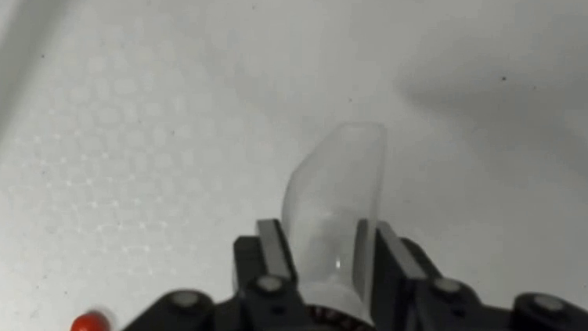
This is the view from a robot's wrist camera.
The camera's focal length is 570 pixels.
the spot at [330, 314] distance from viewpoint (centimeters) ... 15.8
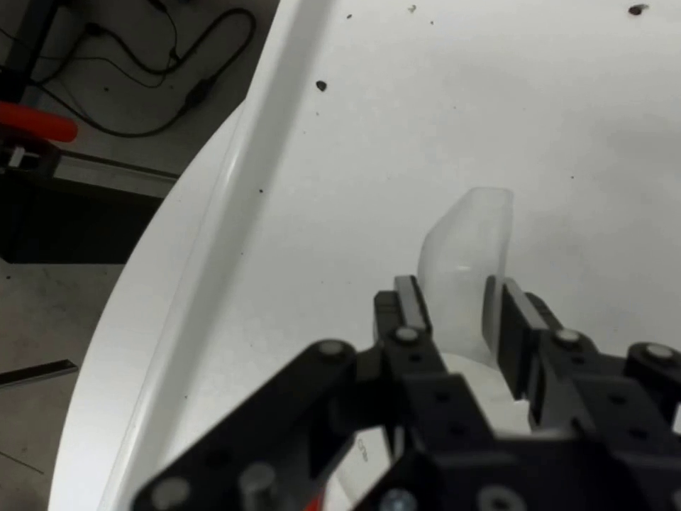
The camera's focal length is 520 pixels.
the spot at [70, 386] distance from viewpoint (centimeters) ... 131.2
